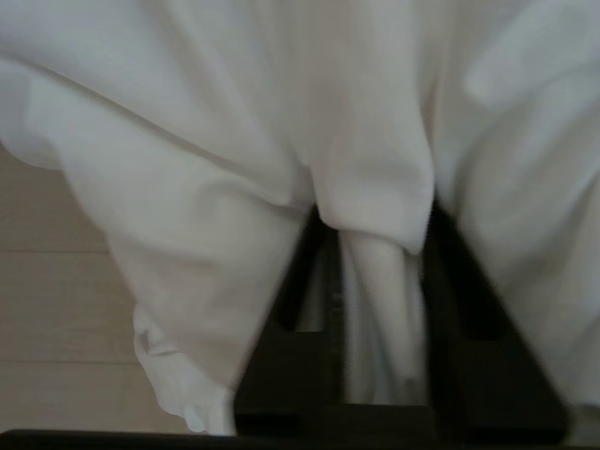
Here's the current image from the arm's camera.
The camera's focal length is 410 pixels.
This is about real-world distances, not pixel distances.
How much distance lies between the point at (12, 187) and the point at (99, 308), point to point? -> 26.4cm.
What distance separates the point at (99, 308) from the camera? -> 74.3cm.
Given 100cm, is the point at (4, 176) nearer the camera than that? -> Yes.
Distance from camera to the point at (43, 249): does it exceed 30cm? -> Yes.
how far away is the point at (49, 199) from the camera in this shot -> 76.0cm.
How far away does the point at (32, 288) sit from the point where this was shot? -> 75.5cm.
